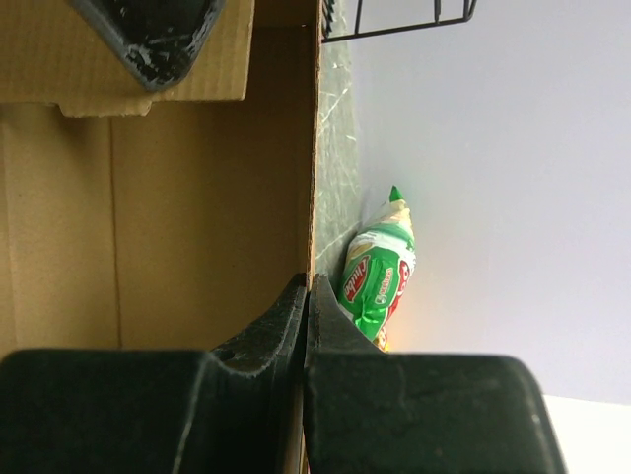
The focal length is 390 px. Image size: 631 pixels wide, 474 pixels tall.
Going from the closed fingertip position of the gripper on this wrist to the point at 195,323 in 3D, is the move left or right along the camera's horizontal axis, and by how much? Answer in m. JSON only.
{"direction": "left", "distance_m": 0.055}

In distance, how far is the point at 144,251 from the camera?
18.4 cm

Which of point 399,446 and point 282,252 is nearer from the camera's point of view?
point 399,446

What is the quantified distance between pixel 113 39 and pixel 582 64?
630mm

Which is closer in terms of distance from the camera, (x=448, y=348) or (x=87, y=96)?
(x=87, y=96)

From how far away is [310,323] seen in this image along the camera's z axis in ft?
0.313

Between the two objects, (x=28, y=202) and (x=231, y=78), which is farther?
(x=28, y=202)

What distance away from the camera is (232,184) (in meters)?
0.178

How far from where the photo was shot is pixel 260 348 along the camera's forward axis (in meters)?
0.079

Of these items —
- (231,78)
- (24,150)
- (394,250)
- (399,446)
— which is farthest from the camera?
(394,250)

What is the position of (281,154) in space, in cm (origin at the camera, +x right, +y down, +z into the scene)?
(-1.8, -3.6, 17.3)

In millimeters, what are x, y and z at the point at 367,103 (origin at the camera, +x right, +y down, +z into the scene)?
(74, -219, 646)

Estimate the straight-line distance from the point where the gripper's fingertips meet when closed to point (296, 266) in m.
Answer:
0.024

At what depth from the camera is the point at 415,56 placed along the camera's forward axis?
592mm

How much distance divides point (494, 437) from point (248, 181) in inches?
6.29

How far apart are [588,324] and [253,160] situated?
0.739m

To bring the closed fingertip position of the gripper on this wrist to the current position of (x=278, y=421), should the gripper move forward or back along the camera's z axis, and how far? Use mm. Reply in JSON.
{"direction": "back", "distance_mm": 88}

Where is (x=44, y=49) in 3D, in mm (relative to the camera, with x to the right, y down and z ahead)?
(-80, -53, 111)

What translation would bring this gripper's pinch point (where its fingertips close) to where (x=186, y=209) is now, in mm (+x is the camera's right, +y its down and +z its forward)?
(-58, -30, 32)

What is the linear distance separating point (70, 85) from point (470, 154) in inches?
24.12

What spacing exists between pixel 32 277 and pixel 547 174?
659 millimetres

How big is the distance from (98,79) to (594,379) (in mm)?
899

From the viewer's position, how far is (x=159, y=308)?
0.184 meters

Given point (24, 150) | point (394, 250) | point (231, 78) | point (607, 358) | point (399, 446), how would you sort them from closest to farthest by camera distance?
point (399, 446) → point (231, 78) → point (24, 150) → point (394, 250) → point (607, 358)

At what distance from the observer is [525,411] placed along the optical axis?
3.1 cm

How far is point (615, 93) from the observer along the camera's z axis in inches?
20.89

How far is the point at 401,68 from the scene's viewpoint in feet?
1.988
